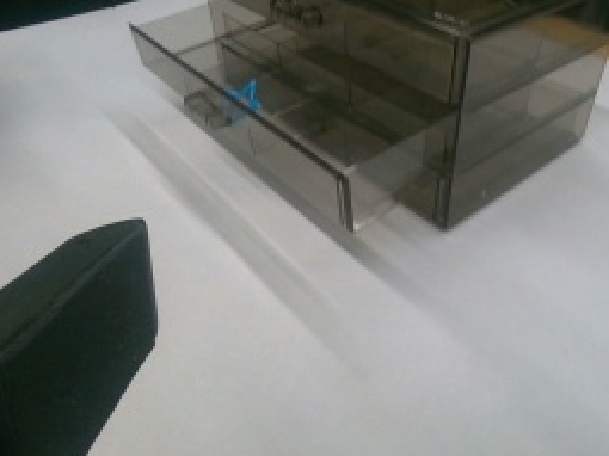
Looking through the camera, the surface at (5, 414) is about 59 millimetres away.
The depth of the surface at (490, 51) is 211 millimetres.
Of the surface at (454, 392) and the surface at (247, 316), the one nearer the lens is the surface at (454, 392).
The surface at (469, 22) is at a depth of 210 millimetres.
